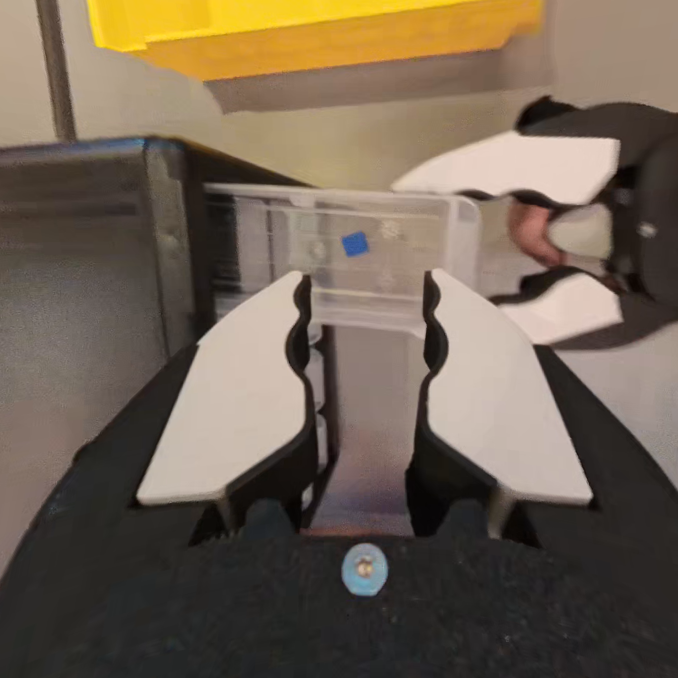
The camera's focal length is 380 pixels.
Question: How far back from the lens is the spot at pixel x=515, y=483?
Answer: approx. 0.063 m

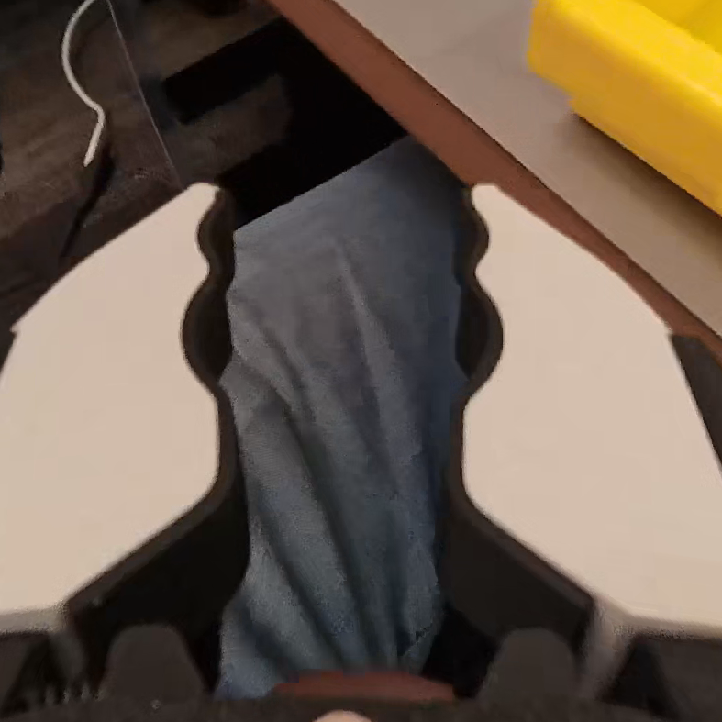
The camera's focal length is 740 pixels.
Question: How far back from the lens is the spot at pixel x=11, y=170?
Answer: approx. 1.050 m

